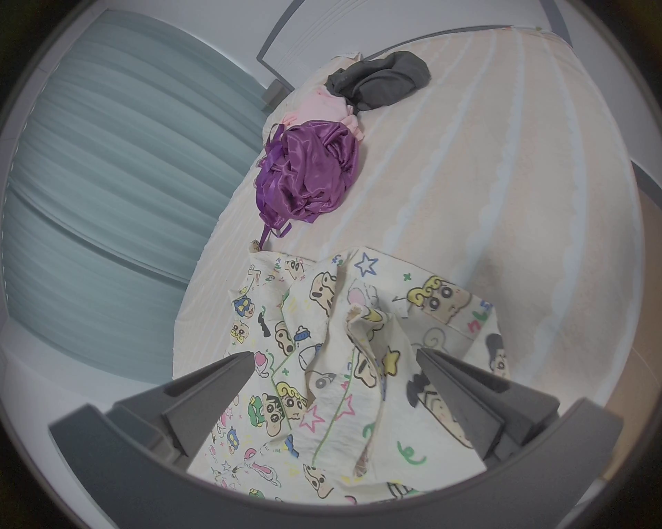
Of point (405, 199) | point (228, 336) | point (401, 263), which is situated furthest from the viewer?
point (228, 336)

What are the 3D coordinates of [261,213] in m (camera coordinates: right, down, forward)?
(-0.154, -0.115, 0.374)

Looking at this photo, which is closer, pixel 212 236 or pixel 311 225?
pixel 311 225

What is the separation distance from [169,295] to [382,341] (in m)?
1.822

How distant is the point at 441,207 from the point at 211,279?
2.371ft

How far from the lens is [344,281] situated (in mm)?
189

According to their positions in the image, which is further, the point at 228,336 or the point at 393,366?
the point at 228,336

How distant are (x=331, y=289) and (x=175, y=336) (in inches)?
53.69

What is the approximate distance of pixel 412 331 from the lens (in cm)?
12.9

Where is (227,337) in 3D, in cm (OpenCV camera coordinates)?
(-22.8, 16.0, 34.5)

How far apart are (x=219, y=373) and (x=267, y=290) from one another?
177 millimetres

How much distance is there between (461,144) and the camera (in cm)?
15.3

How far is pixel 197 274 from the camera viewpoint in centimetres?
89.2

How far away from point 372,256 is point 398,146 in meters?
0.177

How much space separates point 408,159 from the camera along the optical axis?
19.8cm

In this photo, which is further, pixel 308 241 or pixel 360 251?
pixel 308 241

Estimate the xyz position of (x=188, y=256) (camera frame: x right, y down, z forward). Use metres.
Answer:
(-1.164, -0.072, 1.220)

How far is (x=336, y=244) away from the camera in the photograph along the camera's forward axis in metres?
0.226

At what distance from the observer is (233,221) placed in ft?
2.203

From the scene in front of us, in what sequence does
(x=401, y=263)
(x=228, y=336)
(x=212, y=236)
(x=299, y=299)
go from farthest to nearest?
(x=212, y=236), (x=228, y=336), (x=299, y=299), (x=401, y=263)

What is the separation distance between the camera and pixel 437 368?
0.068 m

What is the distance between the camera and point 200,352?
1.488ft

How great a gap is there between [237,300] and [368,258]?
26.6 centimetres
